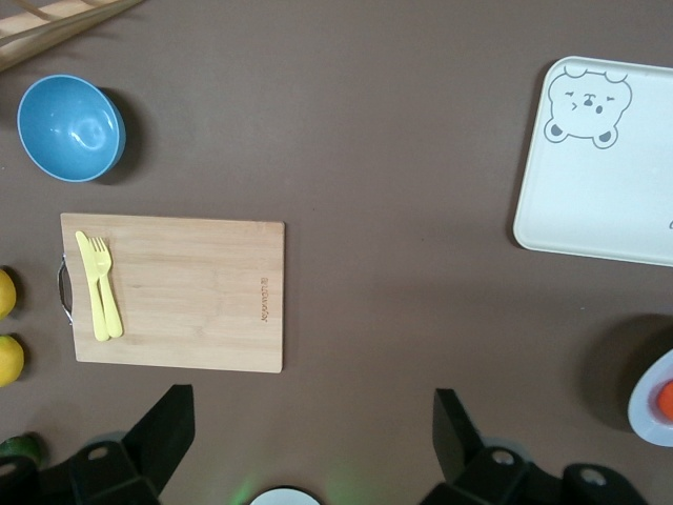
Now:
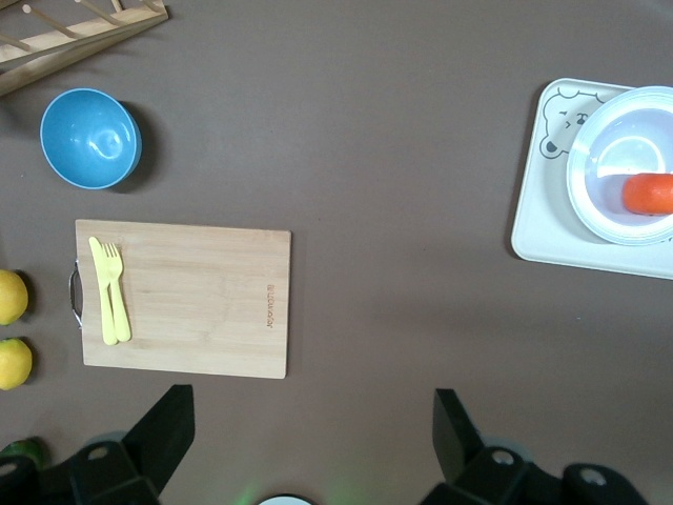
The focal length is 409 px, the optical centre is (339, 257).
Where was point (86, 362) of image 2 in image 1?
[79, 358]
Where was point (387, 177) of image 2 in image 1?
[383, 164]
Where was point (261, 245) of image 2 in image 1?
[253, 237]
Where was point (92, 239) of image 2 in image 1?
[78, 233]
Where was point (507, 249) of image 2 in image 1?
[509, 238]
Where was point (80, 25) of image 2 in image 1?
[53, 6]
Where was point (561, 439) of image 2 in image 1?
[562, 429]
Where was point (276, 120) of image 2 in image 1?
[266, 106]
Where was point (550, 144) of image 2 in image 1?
[555, 127]
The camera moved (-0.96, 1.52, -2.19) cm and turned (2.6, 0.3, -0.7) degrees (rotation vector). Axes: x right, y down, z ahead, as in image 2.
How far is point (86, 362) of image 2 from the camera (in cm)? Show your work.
Match in image 1: (79, 358)
Lens distortion: small
With the camera's turn undone = (79, 358) rotated by (-2.6, -0.3, 0.7) degrees = (71, 375)
Disparity in x = 71 - 86 = -15 px
Pixels from centre = 71 - 339 = -268 px
Depth = (focal length * move right - pixels from centre * move ahead) / disparity = (409 * (-0.96) - (-268) * (-2.19)) / (-15) = (-392.64 - 586.92) / (-15) = -979.56 / (-15) = 65.3 cm
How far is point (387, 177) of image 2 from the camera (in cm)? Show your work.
Match in image 1: (383, 164)
Lens distortion: small
With the camera's turn undone = (383, 164) rotated by (-2.6, -0.3, 0.7) degrees = (381, 184)
Disparity in y = 184 - 177 = 7 px, too small to triangulate
Estimated depth: about 61.3 cm
